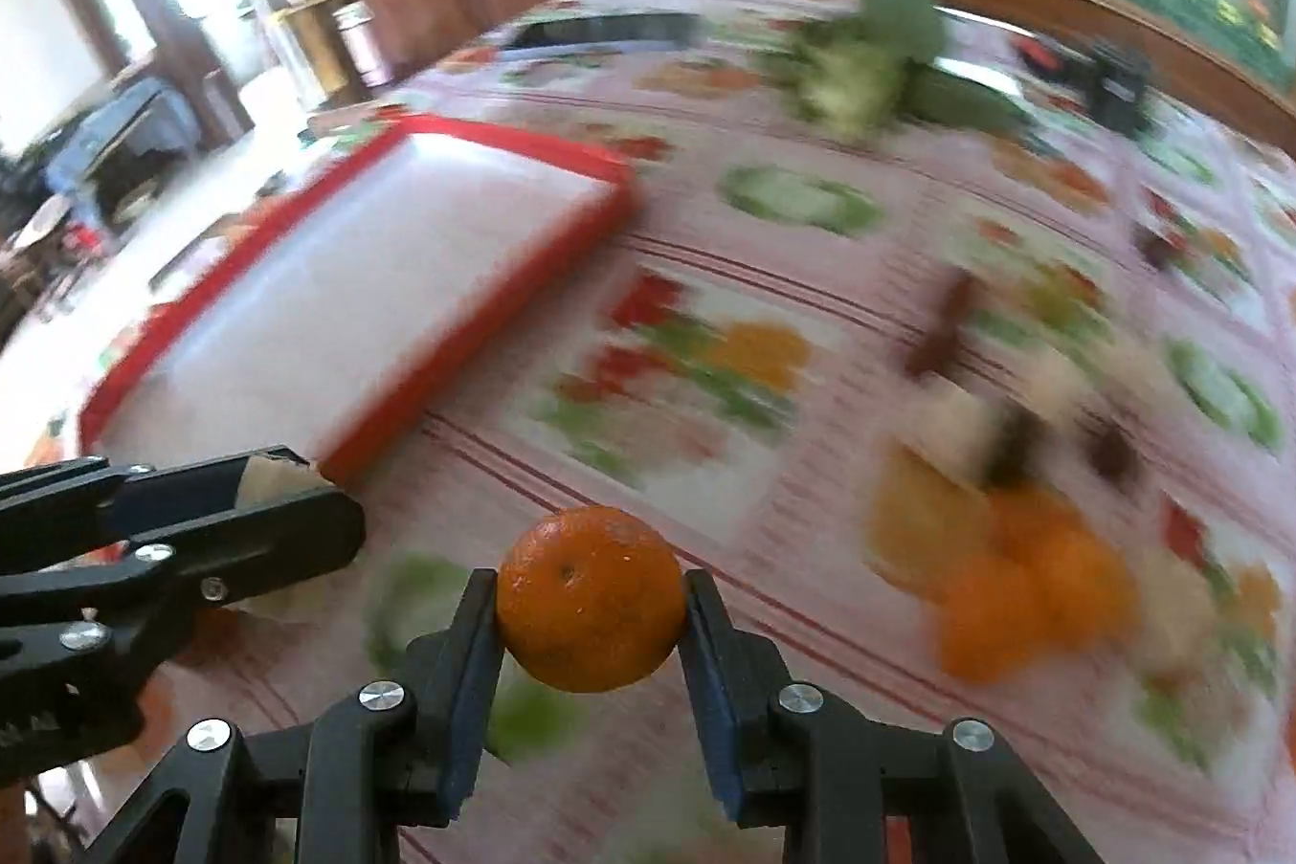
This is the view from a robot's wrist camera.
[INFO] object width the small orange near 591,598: 3.4 centimeters
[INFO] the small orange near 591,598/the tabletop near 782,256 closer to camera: the small orange
